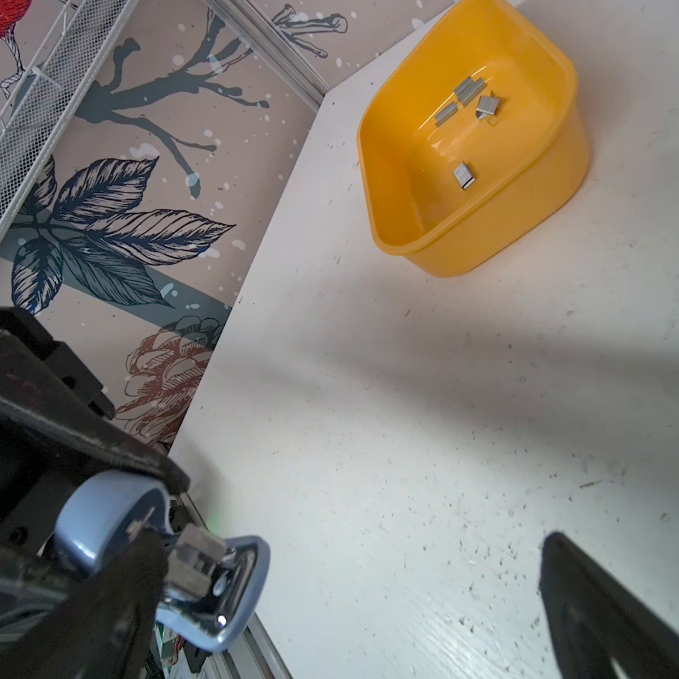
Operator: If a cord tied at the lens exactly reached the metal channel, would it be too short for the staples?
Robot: yes
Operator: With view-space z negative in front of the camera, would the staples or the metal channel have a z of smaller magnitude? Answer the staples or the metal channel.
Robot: the metal channel
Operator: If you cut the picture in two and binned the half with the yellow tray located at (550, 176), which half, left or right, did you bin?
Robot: right
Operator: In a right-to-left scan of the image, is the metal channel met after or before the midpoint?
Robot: after
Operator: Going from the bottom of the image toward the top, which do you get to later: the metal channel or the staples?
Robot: the staples
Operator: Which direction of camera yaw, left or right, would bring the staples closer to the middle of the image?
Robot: right
